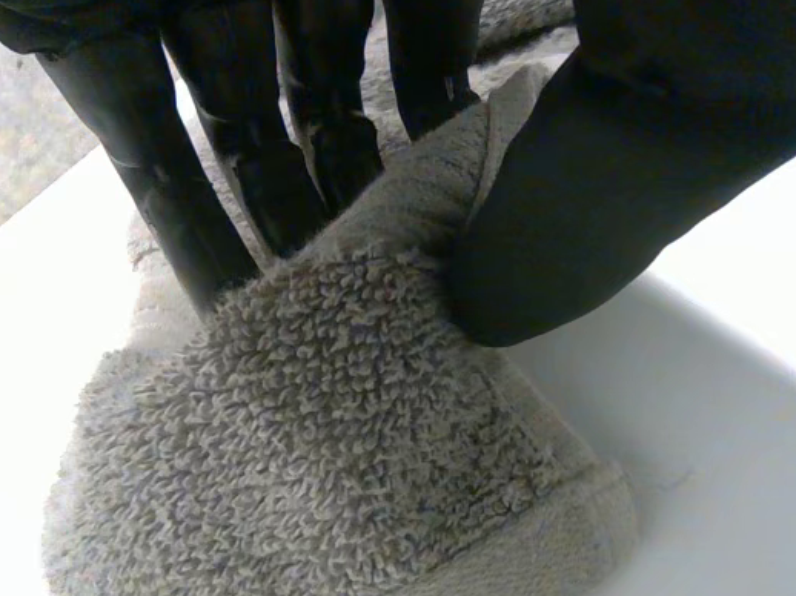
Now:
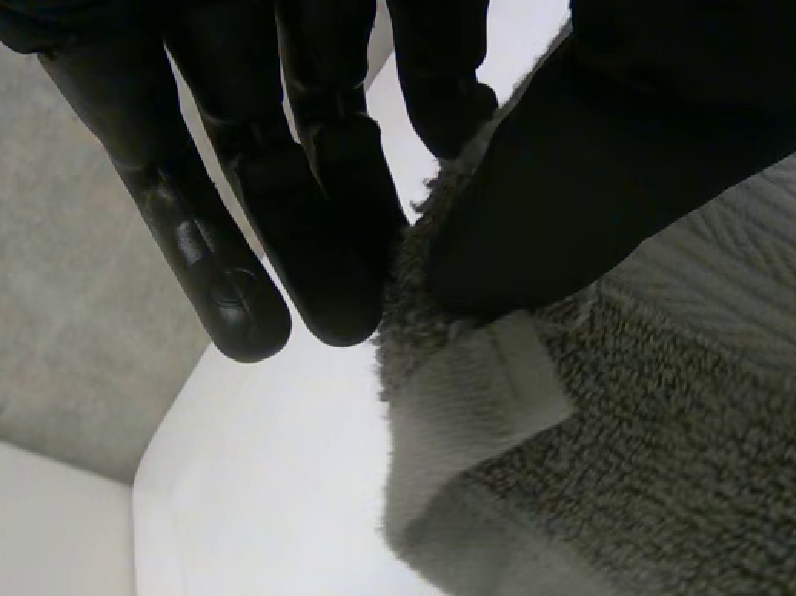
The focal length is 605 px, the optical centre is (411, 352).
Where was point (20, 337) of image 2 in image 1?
out of view
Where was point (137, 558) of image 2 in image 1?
out of view
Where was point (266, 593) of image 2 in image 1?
out of view
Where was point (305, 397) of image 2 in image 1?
[11, 325]
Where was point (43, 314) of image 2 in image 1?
out of view
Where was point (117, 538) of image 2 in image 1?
out of view
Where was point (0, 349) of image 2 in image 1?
out of view
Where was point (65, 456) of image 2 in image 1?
out of view
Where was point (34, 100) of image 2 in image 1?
out of view
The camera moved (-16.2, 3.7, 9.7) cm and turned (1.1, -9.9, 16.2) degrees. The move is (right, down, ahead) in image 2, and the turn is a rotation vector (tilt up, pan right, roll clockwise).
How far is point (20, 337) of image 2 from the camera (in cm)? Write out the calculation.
Same point in image 1: out of view, so can't triangulate
Estimated depth ~ 55.8 cm
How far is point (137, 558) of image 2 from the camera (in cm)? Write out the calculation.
Same point in image 1: out of view, so can't triangulate
Estimated depth ~ 52.2 cm
